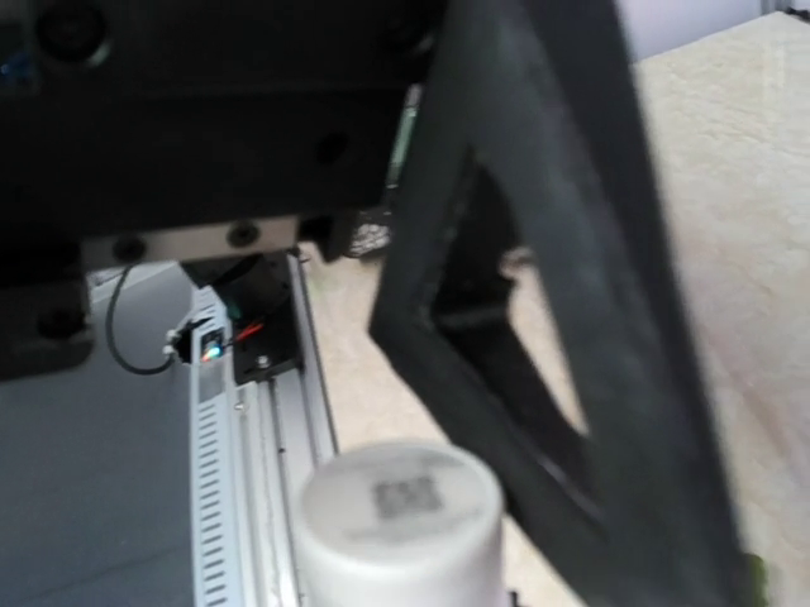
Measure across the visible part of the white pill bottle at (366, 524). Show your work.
Physical size ≈ 2.4 cm
Edges: (294, 524), (501, 524)
Size in pixels = 501 - 294 = 207 px
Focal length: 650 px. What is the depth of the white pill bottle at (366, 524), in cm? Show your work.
Distance = focal length · physical size / size in pixels = 650 · 2.4 / 207 = 7.5 cm
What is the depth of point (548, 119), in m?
0.063
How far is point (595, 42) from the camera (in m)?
0.070
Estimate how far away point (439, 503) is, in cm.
7.3
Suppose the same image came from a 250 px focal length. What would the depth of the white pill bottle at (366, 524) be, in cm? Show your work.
Distance = focal length · physical size / size in pixels = 250 · 2.4 / 207 = 2.9 cm
